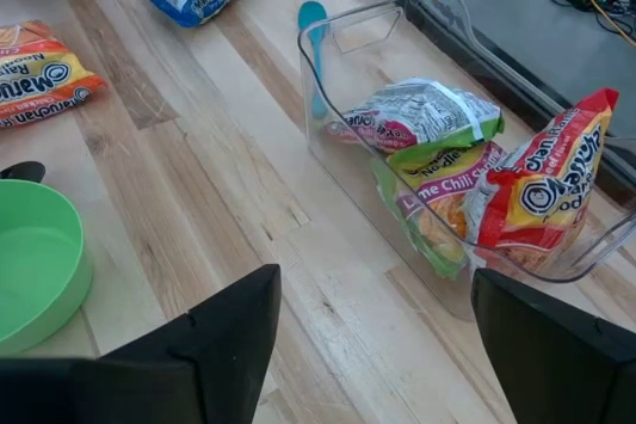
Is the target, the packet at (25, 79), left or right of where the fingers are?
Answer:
left
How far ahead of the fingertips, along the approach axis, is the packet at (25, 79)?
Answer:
0.258 m
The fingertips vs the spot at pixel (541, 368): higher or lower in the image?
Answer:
higher
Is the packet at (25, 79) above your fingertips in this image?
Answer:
yes
